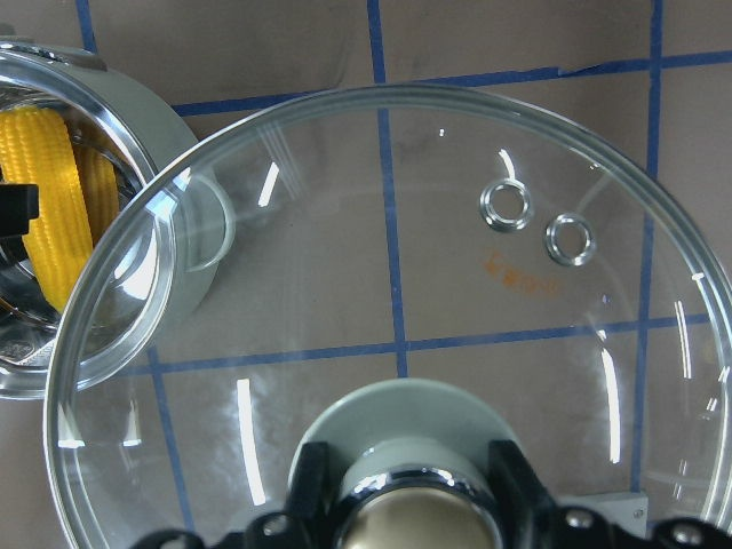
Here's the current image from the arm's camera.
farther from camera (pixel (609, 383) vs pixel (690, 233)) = pixel (609, 383)
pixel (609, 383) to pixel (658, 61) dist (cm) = 29.7
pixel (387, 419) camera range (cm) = 14.9
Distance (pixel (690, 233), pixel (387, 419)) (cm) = 12.0
